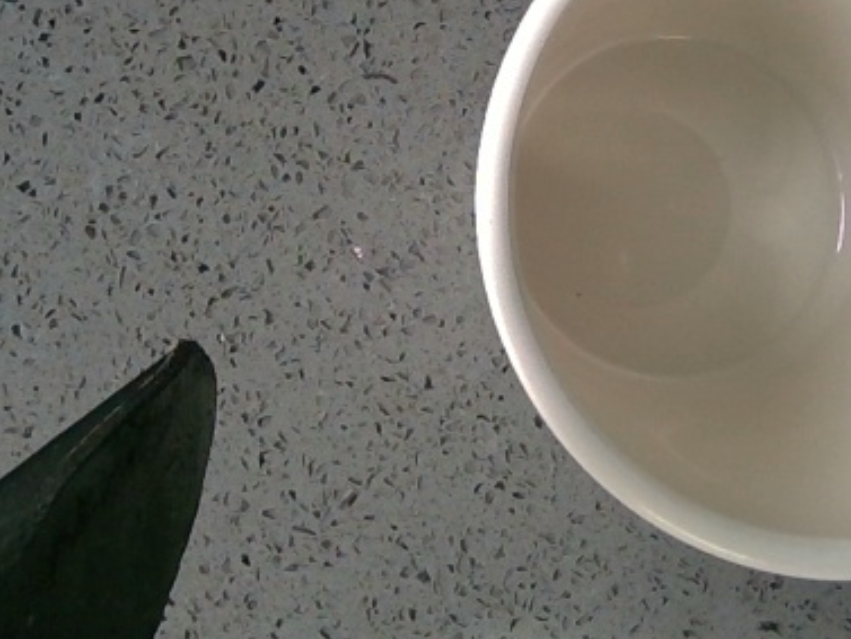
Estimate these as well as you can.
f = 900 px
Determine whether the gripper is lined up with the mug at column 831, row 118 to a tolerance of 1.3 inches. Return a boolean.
False
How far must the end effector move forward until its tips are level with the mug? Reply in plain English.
Along where the gripper points, the separation between its tips and the mug is 3.8 inches.
